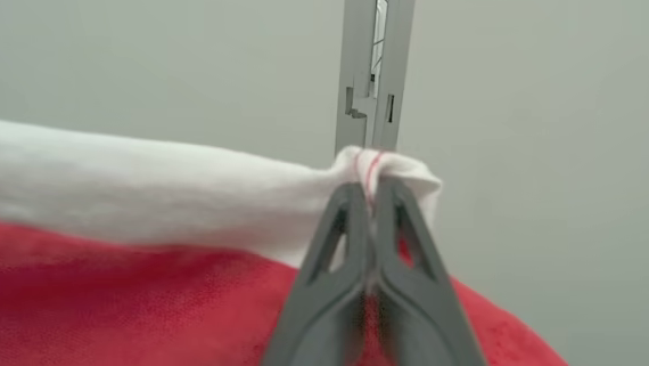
(1) please estimate depth for point (278, 96)
Solution: 713 millimeters
(2) Point (361, 96) is how far from the camera?
Solution: 678 millimeters
(3) Give the depth of point (158, 40) relative to the camera.
Solution: 735 millimeters
(4) What is the depth value of point (235, 78)?
Solution: 721 millimeters
(5) Give the depth of point (14, 83) relative to the camera.
Solution: 841 millimeters
(6) Estimate the camera's range to point (469, 144).
Solution: 655 millimeters
(7) need distance point (361, 96) to point (14, 83)
Solution: 532 millimeters
(8) Depth estimate for point (341, 119), please.
Solution: 696 millimeters
